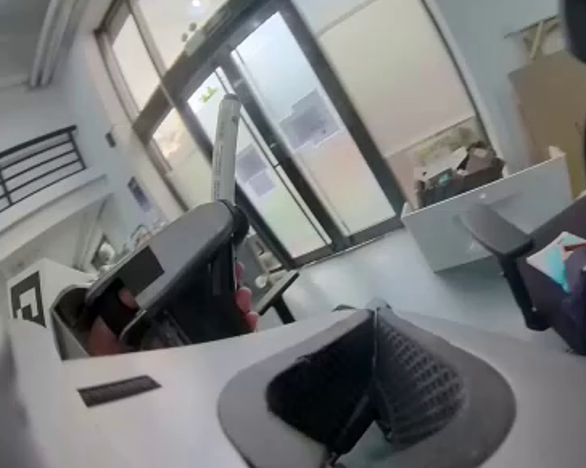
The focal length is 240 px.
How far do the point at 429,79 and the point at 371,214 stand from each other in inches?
63.08

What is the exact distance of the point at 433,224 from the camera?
1.47m

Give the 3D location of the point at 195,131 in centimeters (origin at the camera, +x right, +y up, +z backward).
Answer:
(-136.6, 131.0, -316.5)

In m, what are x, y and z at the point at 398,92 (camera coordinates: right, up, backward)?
(0.899, 1.289, -1.816)

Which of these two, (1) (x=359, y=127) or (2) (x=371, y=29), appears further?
(1) (x=359, y=127)

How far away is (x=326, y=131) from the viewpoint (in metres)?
2.38

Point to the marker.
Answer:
(226, 143)

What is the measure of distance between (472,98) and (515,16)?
2.627ft

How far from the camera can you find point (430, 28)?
4.450 ft

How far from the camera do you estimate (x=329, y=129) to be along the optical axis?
235.3cm

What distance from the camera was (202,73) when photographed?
2596 mm

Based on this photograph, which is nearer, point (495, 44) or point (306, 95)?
point (495, 44)

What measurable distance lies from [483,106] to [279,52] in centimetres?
203.9

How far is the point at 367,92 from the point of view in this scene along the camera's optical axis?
194.9 cm

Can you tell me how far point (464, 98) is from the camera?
5.101 feet

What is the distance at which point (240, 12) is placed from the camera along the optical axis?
1.90 meters

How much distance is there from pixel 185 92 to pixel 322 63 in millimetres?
1909

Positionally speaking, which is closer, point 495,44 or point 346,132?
point 495,44
